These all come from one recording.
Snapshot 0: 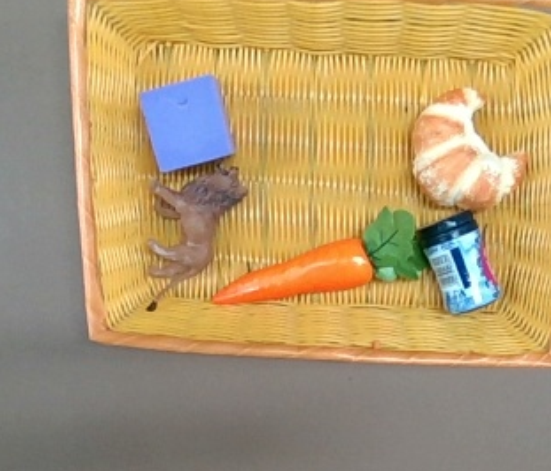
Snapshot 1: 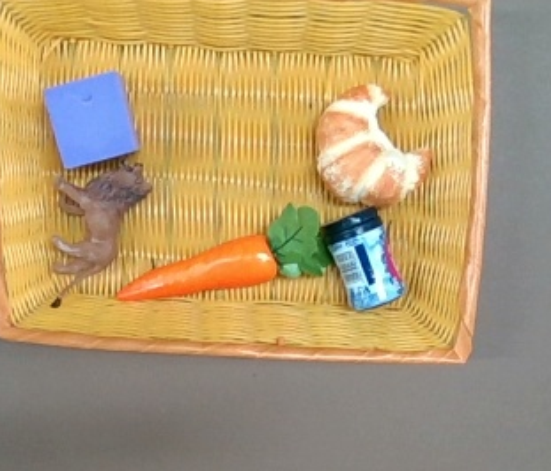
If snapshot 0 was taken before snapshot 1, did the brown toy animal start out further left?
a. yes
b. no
b

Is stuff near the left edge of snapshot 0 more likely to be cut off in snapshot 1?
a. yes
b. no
a

